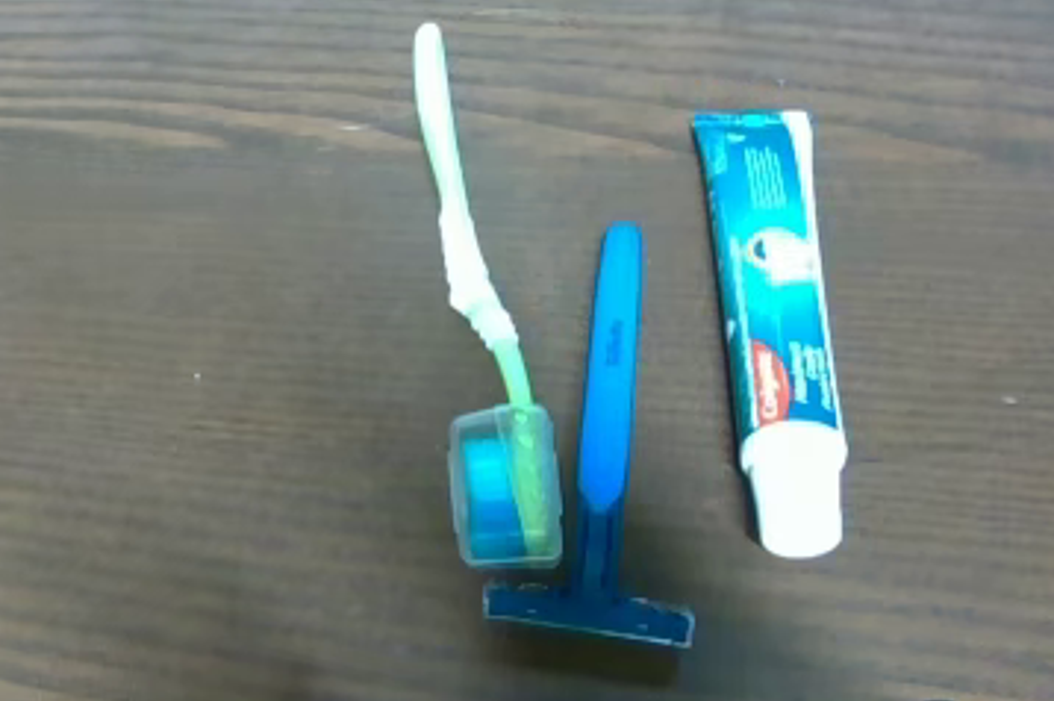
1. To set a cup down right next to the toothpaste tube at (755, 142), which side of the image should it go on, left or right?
Right.
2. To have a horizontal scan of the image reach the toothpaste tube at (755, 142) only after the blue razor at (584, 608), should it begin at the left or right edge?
Left.
